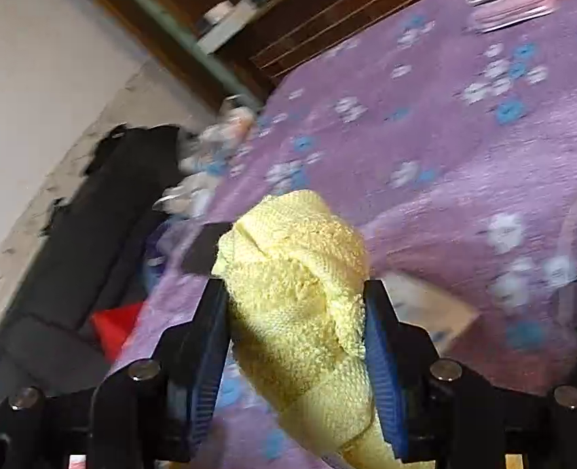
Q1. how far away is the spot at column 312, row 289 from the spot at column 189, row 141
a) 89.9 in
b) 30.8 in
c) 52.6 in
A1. c) 52.6 in

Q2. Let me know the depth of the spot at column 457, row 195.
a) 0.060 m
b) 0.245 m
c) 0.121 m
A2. b) 0.245 m

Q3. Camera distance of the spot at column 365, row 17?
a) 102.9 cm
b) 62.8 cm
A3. a) 102.9 cm

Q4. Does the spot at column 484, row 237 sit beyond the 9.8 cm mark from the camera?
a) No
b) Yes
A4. b) Yes

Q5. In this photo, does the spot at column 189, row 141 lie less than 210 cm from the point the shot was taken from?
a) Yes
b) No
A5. a) Yes

